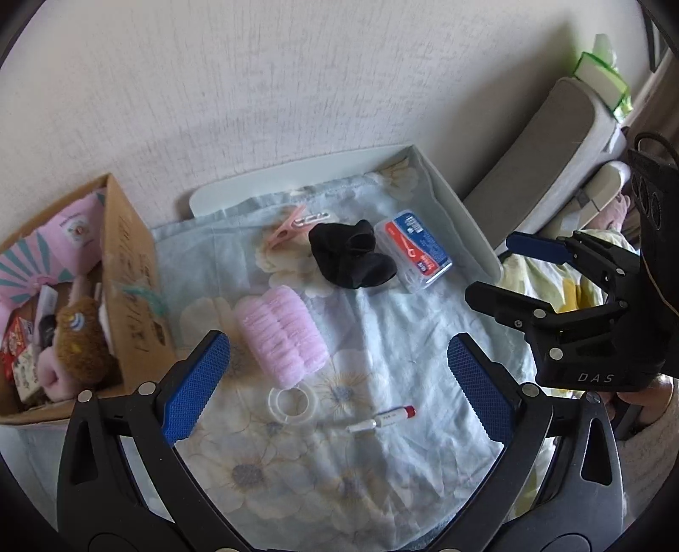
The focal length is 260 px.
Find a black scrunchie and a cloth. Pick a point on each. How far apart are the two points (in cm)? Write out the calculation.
Black scrunchie: at (343, 250), depth ~ 21.4 cm
Cloth: at (220, 250), depth ~ 22.9 cm
Offset across the image ~ 11.5 cm
Depth offset = 22.9 - 21.4 = 1.5 cm
Total distance = sqrt(offset across the image**2 + depth offset**2) = sqrt(11.5**2 + 1.5**2) = 11.6 cm
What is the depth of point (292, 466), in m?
0.16
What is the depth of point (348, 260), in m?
0.21
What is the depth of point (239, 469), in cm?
15.0
